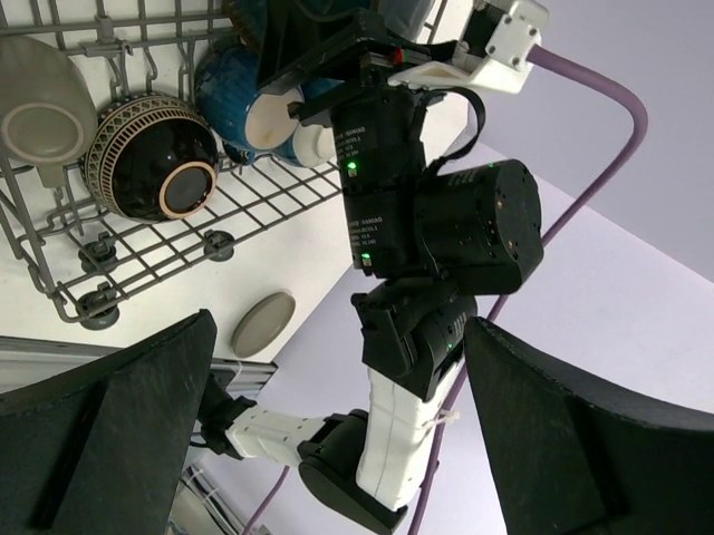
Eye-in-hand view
Query: which one's farther from the fingertips, the dish rack at pixel x=140, y=45 or the dark bowl at pixel x=152, y=156?
Result: the dish rack
Query: Do your fingertips sit right of the beige cup at pixel x=48, y=114?
Result: yes
Query: Is the beige cup at pixel x=48, y=114 positioned on the right or on the left of the blue cup at pixel x=249, y=119, as seen in the image?
Result: left
